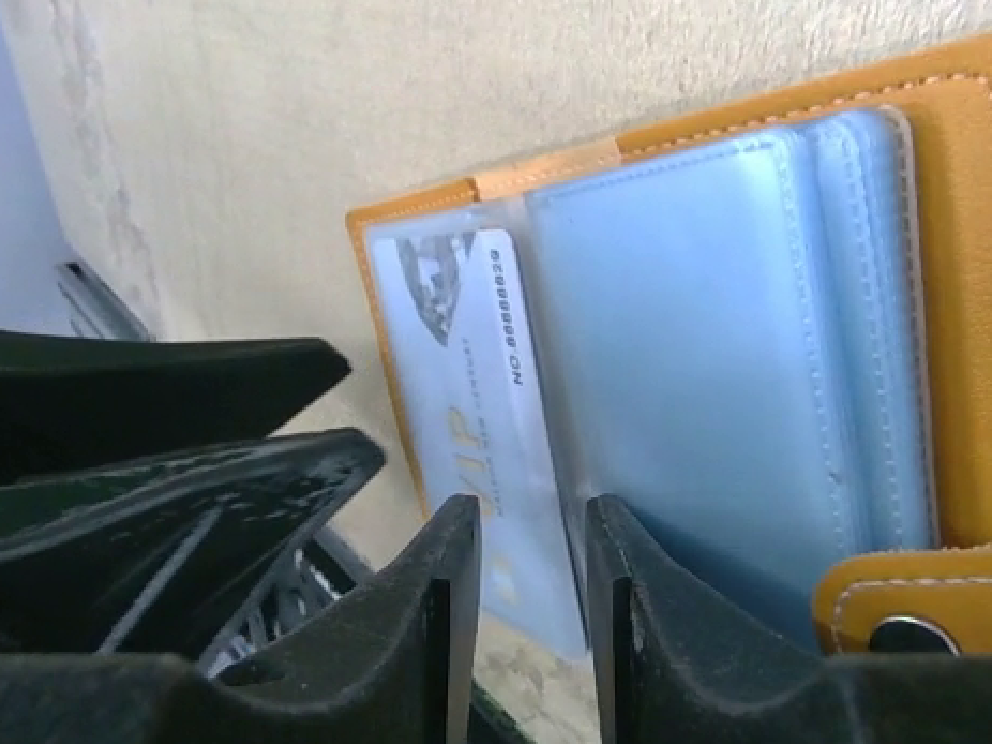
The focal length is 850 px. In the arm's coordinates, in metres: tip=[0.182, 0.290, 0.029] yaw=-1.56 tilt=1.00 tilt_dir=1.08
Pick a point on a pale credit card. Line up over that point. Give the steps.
Pale credit card: at (451, 294)
Going straight down, the gripper lands at: (563, 499)
Gap right in the image ≈ -0.033 m
Gap up in the image ≈ 0.030 m
Image right, in the arm's axes = (cos(yaw), sin(yaw)) = (cos(-1.56), sin(-1.56)) = (0.011, -1.000)
Image up, in the arm's axes = (-sin(yaw), cos(yaw)) = (1.000, 0.011)
Move = gap right * image right + gap up * image up = -0.033 * (0.011, -1.000) + 0.030 * (1.000, 0.011) = (0.030, 0.033) m
Target = tip + move = (0.182, 0.290) + (0.030, 0.033) = (0.212, 0.323) m
Length of the move = sqrt(0.030^2 + 0.033^2) = 0.045 m
Lined up before the move (within 0.02 m)? 0.045 >= 0.02, so no
